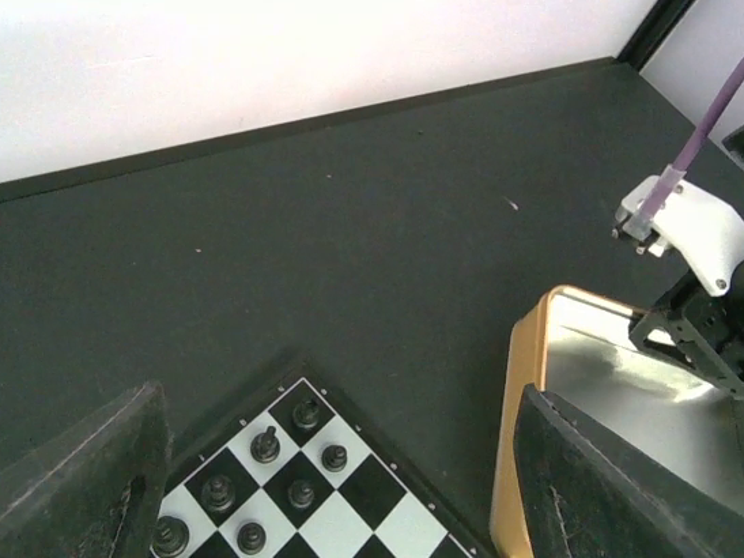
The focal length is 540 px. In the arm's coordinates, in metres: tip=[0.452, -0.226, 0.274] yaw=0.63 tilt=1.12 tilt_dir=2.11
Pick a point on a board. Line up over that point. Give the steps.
Board: pixel (373, 509)
Going straight down, the gripper lands: below the picture
Offset right in the picture ~ 0.061 m
Offset up in the picture ~ 0.031 m
Picture right, in the arm's axes = (cos(yaw), sin(yaw)) = (cos(0.63), sin(0.63)) = (0.808, 0.589)
Picture up, in the arm's axes = (-sin(yaw), cos(yaw)) = (-0.589, 0.808)
Move = offset right * picture right + offset up * picture up = 0.061 * (0.808, 0.589) + 0.031 * (-0.589, 0.808) = (0.031, 0.061) m
New position = tip + move = (0.452, -0.226) + (0.031, 0.061) = (0.483, -0.165) m
Distance to move = sqrt(0.031**2 + 0.061**2) = 0.068 m
Lined up before the move (within 0.02 m)? 0.068 >= 0.02, so no
